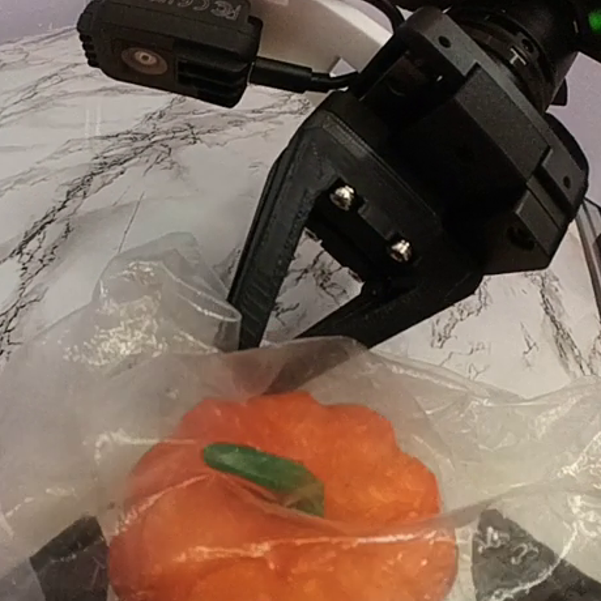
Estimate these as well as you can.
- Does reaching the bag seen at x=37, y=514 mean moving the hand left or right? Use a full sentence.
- Relative to the gripper, the bag seen at x=37, y=514 is on the left.
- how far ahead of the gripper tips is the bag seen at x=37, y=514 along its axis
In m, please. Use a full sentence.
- The bag seen at x=37, y=514 lies ahead of the gripper tips, along the gripper axis, by 0.01 metres.
